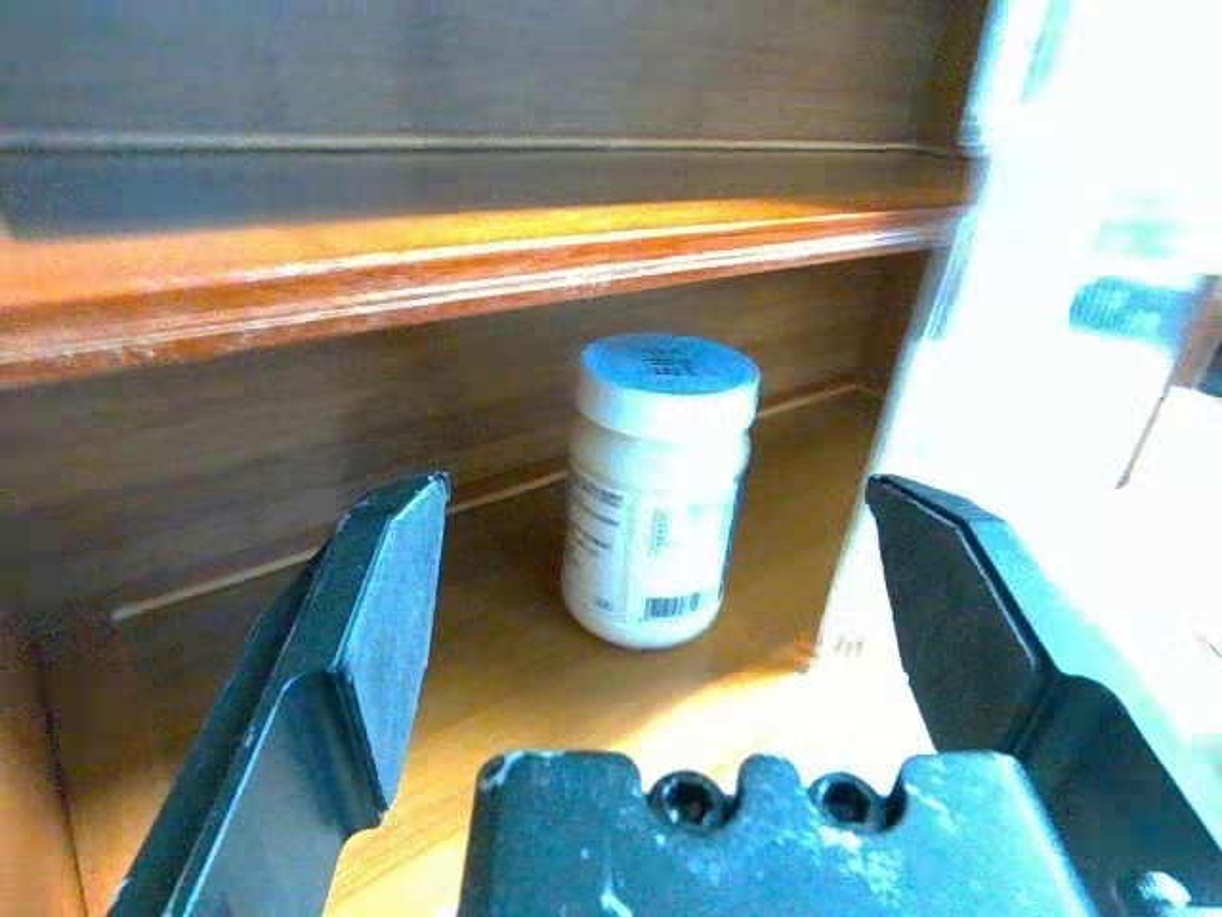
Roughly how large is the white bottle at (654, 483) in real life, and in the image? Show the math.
Real span: about 12.3 cm
Endpoints: (633, 646), (674, 337)
Apparent span = sqrt((674 - 633)^2 + (646 - 337)^2) = 312 px
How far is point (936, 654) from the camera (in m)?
0.090
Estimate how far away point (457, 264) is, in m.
0.176
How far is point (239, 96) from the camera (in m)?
0.255
